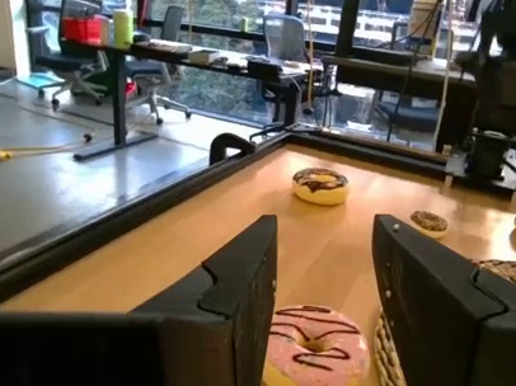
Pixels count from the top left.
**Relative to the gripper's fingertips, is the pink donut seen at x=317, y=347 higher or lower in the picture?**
lower

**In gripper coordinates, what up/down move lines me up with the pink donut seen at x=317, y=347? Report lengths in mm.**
166 millimeters down

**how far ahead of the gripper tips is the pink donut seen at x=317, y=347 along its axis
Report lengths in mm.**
132 millimeters

